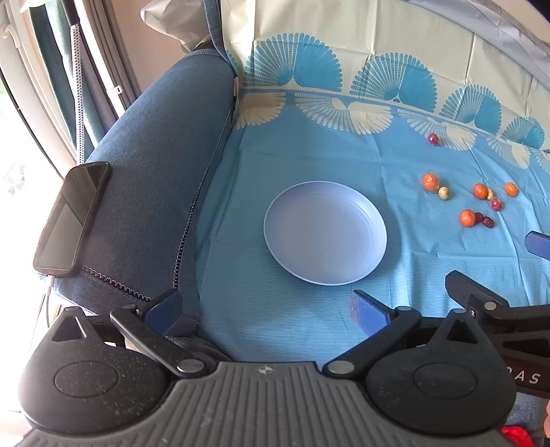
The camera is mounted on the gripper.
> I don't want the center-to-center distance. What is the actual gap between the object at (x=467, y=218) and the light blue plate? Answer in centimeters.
19 centimetres
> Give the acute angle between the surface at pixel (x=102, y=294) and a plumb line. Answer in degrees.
50°
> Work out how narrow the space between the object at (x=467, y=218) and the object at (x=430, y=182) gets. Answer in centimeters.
7 centimetres
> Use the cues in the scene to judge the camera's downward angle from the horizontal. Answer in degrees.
55°
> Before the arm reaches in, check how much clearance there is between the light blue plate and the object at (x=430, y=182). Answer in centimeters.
15 centimetres
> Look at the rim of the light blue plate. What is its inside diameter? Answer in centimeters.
18 centimetres
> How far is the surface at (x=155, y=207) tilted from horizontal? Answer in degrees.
63°
